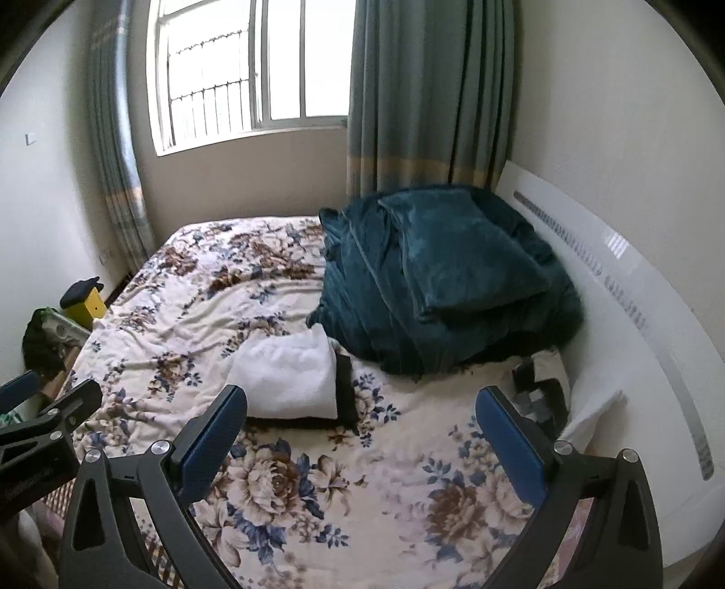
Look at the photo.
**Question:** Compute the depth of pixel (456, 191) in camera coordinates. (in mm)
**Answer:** 1043 millimetres

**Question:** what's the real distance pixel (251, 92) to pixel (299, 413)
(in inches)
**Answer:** 66.9 inches

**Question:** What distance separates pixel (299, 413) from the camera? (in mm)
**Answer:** 571 millimetres

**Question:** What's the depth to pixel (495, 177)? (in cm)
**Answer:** 129.4 centimetres

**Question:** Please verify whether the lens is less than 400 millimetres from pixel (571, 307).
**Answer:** No

